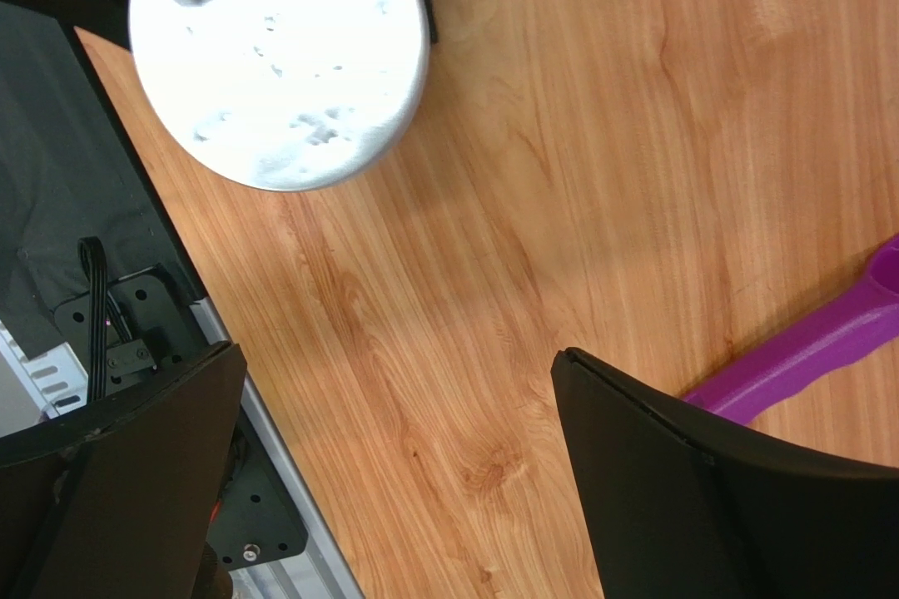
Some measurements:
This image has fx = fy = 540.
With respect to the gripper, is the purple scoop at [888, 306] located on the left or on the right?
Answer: right
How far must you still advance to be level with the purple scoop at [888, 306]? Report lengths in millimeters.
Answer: 68
